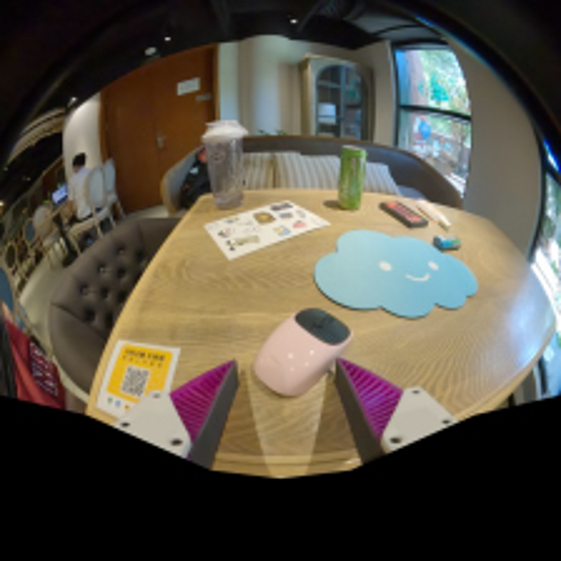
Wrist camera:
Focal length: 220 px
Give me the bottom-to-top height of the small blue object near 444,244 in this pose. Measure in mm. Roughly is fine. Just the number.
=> 18
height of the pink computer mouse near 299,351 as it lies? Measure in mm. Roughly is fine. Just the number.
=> 34
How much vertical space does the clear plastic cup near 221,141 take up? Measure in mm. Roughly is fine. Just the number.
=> 202
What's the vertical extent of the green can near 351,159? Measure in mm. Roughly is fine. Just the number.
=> 139
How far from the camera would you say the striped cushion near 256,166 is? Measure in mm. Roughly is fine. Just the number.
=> 1264
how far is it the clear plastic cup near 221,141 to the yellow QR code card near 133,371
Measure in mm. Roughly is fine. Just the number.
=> 436
